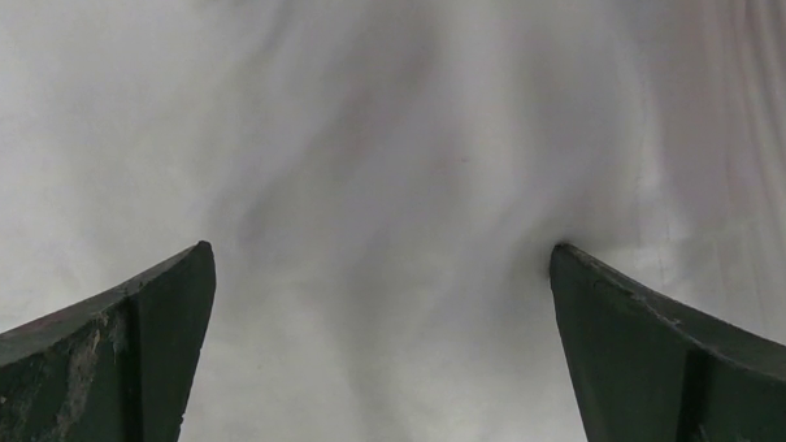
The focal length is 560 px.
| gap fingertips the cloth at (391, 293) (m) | 0.016 |
